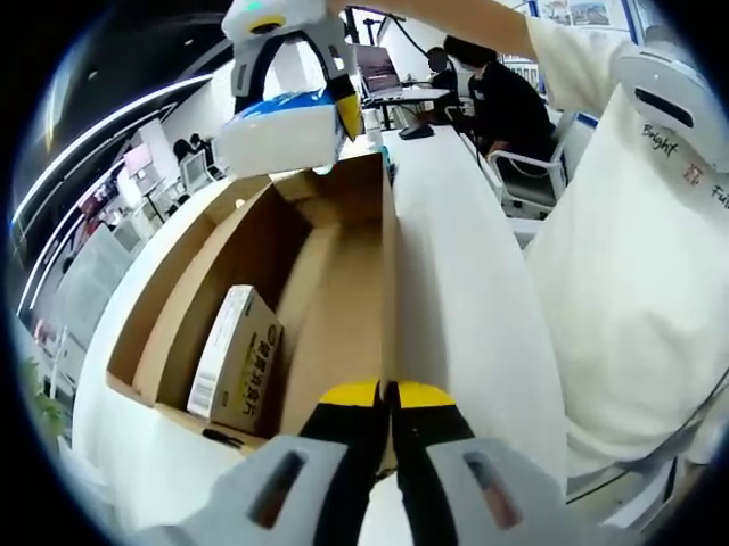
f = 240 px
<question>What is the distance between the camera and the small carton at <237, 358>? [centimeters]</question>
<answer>I'd estimate 15.0 cm.</answer>
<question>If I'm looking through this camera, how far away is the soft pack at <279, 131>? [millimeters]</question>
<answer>Estimated at 139 mm.</answer>
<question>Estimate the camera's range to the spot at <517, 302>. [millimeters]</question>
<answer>200 mm from the camera.</answer>
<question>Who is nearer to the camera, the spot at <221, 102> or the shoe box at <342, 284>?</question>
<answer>The shoe box at <342, 284> is in front.</answer>
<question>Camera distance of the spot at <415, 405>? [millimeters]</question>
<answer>It's roughly 79 mm from the lens.</answer>
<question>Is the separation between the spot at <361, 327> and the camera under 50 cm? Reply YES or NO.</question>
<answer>YES</answer>
